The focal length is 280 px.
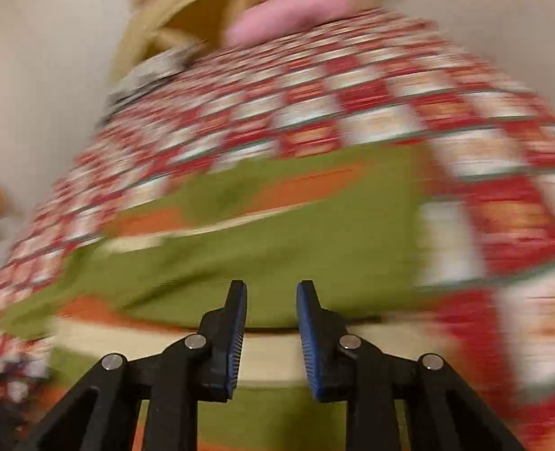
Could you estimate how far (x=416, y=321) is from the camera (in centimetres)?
14.6

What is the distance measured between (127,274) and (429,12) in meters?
1.88

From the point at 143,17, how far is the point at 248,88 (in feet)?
4.47

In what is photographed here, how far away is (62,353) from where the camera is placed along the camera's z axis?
0.701 feet

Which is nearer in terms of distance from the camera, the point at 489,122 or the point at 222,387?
the point at 222,387

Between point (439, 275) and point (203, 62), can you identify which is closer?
point (439, 275)

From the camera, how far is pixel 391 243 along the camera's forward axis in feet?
0.60

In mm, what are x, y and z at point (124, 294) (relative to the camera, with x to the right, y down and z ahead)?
(-153, 71, 242)

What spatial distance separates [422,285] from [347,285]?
0.05 meters

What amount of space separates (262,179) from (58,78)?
2.30m

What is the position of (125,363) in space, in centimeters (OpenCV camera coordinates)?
(-4.4, 4.1, 6.5)

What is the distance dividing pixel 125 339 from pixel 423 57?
2.065ft

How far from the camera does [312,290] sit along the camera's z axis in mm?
108

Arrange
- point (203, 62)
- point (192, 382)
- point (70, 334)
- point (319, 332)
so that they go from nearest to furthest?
point (192, 382), point (319, 332), point (70, 334), point (203, 62)

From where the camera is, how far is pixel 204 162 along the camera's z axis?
1.284ft

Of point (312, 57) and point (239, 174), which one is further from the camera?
point (312, 57)

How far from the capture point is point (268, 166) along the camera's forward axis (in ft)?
1.03

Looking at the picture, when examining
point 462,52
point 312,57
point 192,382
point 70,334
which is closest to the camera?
point 192,382

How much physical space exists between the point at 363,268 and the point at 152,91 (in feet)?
4.64

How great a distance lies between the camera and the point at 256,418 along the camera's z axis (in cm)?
13.5

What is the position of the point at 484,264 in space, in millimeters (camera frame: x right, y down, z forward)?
(145, 28, 153)

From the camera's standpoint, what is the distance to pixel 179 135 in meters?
0.52

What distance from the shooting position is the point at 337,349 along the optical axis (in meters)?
0.08
